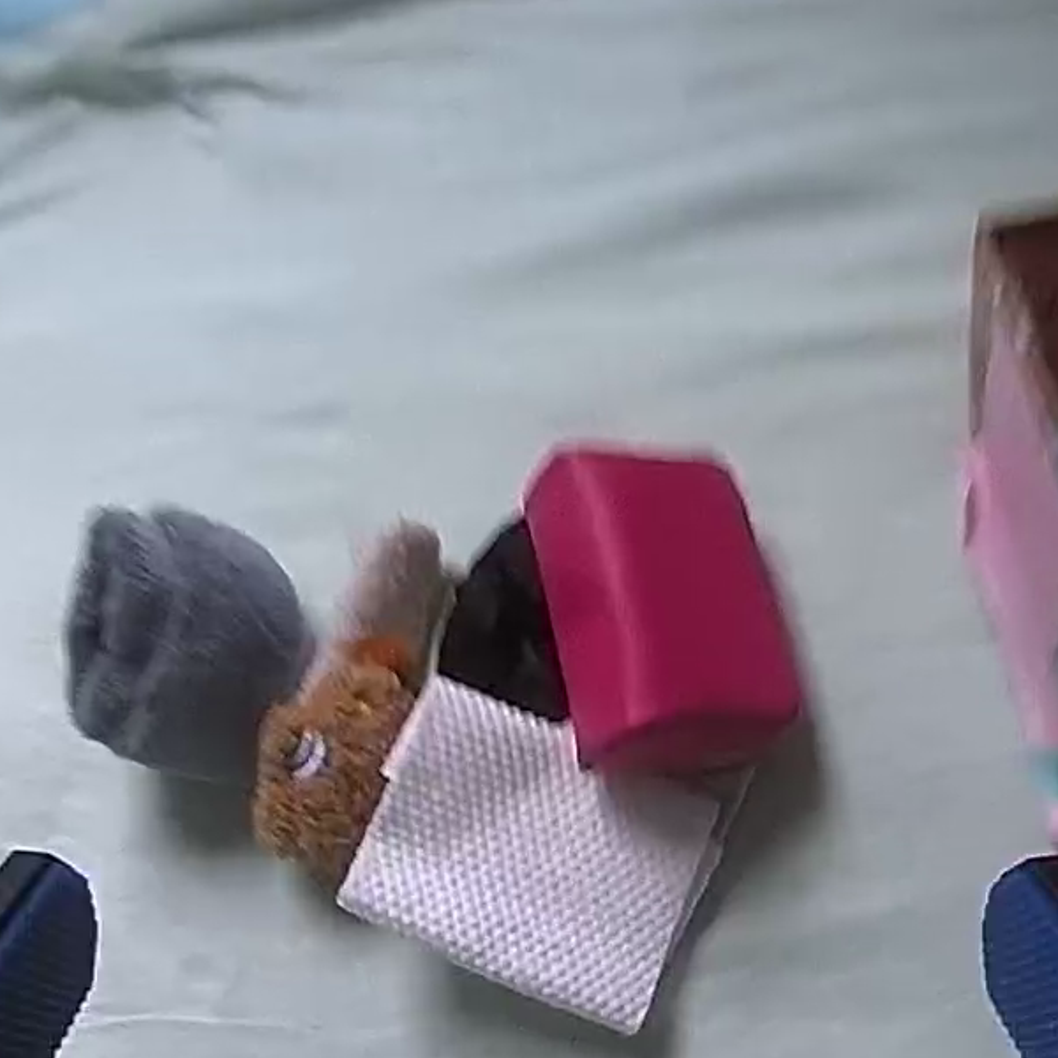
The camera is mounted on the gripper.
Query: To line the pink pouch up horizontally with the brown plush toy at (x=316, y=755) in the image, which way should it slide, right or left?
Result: left
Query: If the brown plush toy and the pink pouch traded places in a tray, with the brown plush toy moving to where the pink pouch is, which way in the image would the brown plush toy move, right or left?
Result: right
